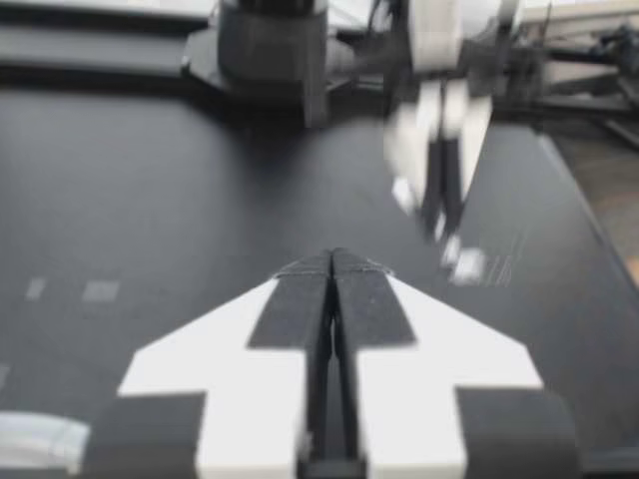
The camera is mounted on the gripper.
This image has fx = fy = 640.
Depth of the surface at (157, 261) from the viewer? It's roughly 49.0 centimeters from the lens.
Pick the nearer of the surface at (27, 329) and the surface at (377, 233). The surface at (27, 329), I think.
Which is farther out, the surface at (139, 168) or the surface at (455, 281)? The surface at (139, 168), I'd say.
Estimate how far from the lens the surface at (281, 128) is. Around 67.6 centimeters.
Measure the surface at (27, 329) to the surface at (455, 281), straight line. The distance is about 31.5 centimeters.
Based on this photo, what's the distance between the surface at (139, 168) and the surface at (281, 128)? Approximately 15.9 centimeters.
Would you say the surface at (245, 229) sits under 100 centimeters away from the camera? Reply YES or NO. YES
